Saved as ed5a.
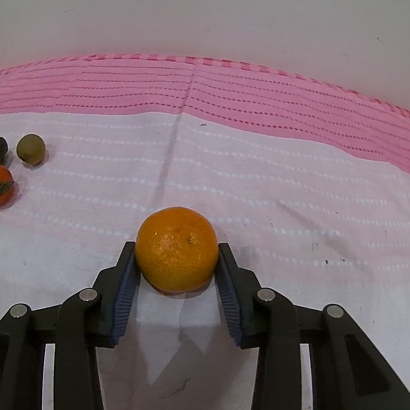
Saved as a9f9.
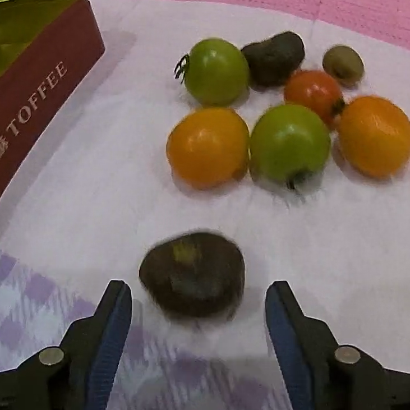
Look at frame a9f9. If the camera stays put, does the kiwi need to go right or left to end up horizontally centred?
left
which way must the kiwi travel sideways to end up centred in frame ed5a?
right
